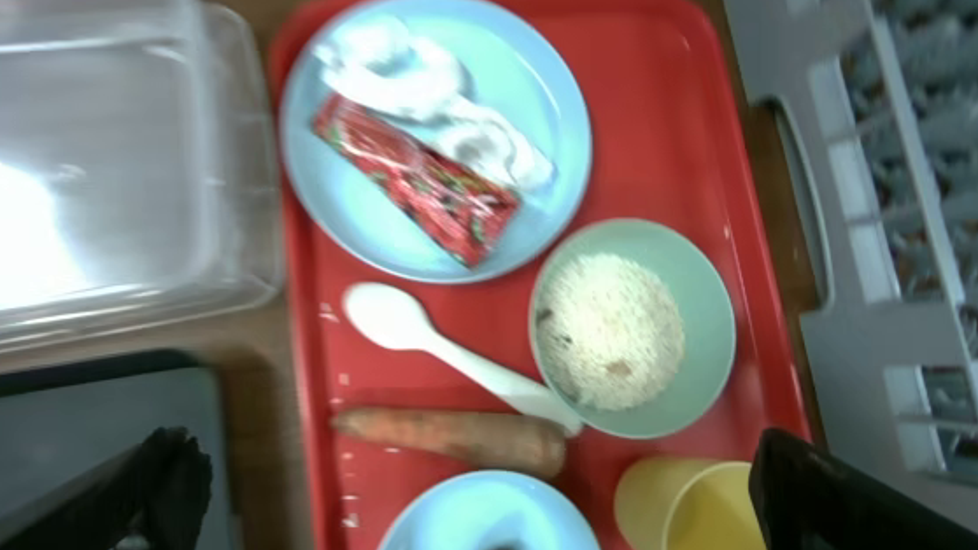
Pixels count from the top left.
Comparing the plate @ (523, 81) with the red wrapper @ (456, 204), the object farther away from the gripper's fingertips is the plate.
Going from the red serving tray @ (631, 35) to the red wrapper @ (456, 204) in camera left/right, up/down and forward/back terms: 11.9 cm to the left, 12.3 cm down and 6.4 cm back.
